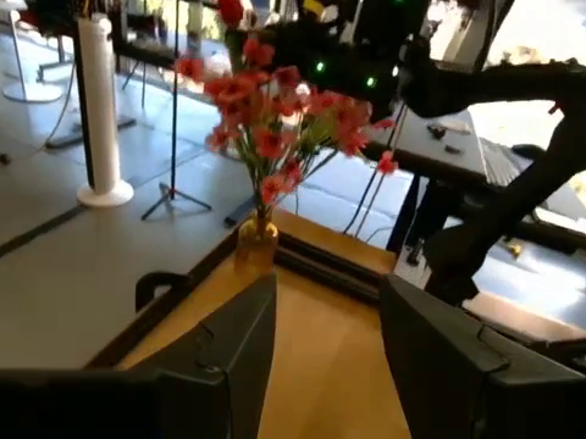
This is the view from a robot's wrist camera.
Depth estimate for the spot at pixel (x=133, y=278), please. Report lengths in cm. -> 174.7 centimeters
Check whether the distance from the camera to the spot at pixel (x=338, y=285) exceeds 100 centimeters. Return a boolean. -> False
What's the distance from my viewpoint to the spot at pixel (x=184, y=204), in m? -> 2.313 meters
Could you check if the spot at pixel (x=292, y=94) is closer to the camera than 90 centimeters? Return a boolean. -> True
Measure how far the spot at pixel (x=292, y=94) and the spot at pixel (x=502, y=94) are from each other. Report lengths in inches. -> 9.6 inches
